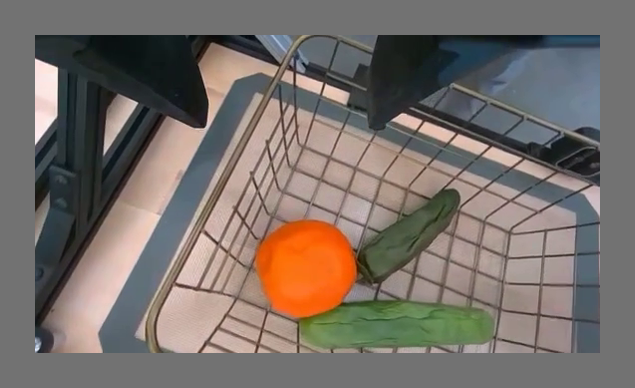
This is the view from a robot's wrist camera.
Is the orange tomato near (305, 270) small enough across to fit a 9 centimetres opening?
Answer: Yep.
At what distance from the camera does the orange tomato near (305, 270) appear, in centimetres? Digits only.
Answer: 22.2
